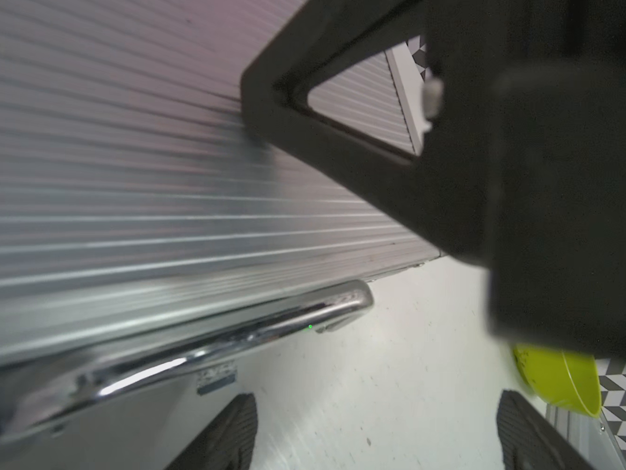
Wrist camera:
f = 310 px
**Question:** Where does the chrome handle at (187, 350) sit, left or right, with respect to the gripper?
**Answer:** Left!

